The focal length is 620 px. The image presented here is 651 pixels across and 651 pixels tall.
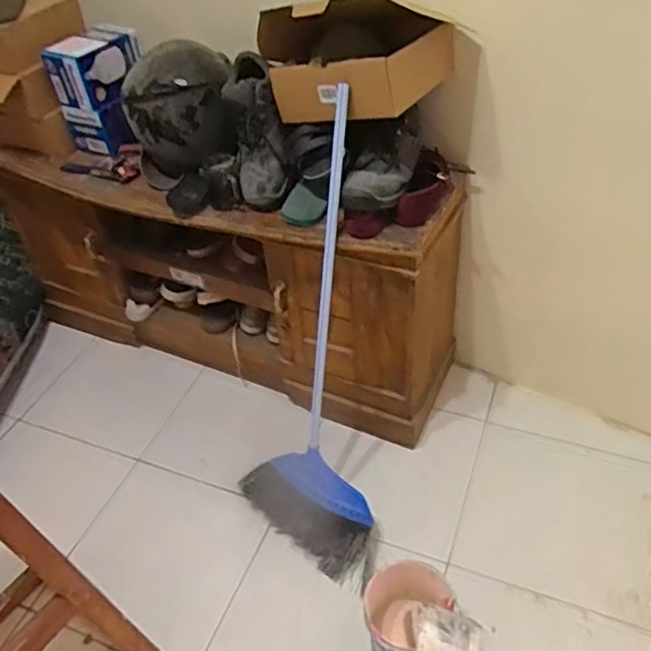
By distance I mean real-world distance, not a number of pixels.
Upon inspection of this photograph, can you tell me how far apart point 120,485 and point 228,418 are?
32.6cm

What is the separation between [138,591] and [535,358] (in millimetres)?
1101

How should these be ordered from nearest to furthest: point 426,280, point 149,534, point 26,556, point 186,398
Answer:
point 26,556 → point 426,280 → point 149,534 → point 186,398

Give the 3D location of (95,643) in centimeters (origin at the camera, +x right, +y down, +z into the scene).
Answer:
(-44.4, 61.4, 119.1)

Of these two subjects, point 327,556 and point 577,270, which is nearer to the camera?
point 327,556

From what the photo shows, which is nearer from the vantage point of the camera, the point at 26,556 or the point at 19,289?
the point at 26,556

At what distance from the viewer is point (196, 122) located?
1.247m

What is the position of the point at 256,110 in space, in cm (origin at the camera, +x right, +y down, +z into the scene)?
(-12.8, -40.1, 115.3)

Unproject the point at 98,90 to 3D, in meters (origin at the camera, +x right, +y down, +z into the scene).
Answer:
(-0.479, -0.496, 1.301)

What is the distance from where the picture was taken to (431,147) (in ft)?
4.038

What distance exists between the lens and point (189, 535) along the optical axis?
1473 mm

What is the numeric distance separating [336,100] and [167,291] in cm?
76.9

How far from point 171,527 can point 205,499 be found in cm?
10.0

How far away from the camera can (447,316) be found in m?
1.467

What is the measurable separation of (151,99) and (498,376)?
3.455 feet

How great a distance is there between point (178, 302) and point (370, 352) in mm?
555

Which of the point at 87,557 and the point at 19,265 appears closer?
the point at 87,557

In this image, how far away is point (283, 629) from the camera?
48.26 inches

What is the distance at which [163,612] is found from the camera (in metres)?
1.452

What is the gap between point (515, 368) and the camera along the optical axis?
1.585 meters

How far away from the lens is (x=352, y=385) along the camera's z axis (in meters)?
1.414

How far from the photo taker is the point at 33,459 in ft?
4.865

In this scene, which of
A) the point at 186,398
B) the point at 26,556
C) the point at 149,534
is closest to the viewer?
the point at 26,556
